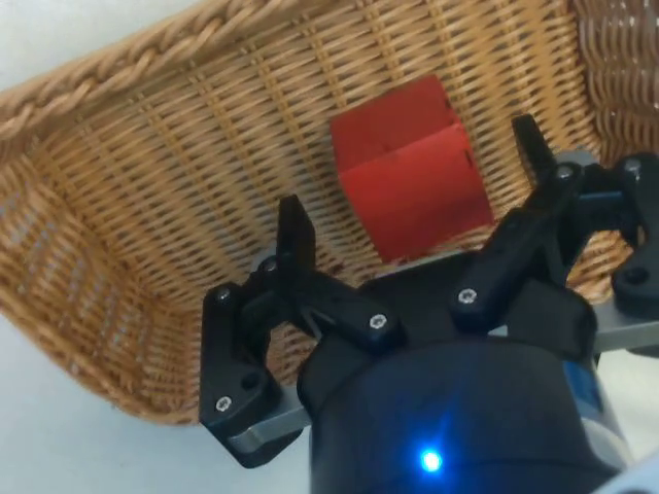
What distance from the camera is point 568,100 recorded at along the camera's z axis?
0.283 m

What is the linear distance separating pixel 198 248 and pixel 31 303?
0.079 m

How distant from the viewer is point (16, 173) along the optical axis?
275mm

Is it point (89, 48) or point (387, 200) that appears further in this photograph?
point (89, 48)

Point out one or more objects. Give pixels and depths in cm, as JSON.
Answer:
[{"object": "cube", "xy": [410, 166], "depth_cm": 22.7}, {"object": "wicker", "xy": [155, 184], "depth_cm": 29.1}]

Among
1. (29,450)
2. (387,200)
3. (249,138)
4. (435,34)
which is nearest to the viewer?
(387,200)

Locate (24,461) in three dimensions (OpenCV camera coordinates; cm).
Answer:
(-21.4, 14.2, 43.9)

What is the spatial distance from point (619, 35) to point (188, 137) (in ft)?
0.594

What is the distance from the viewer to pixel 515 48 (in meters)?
0.265

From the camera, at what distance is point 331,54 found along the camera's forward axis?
0.262m

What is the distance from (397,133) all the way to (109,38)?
127mm

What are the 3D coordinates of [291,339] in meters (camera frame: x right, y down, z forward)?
(-0.021, 0.042, 0.323)

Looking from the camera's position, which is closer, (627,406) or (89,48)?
(89,48)

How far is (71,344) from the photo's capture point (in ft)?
0.952

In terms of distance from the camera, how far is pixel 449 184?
232 millimetres

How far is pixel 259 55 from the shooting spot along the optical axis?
0.259m

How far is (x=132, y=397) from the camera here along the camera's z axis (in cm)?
31.4

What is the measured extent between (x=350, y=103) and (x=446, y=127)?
0.218 ft
